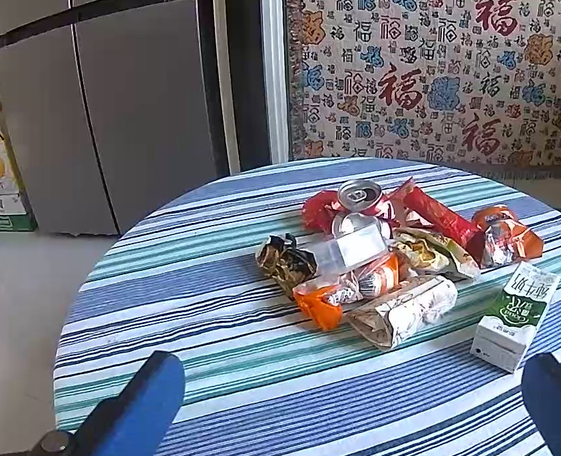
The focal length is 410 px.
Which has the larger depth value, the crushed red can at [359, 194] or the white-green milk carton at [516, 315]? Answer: the crushed red can
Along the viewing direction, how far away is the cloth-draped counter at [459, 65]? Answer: 93.7cm
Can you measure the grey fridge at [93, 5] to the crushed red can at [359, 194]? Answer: 101.8cm
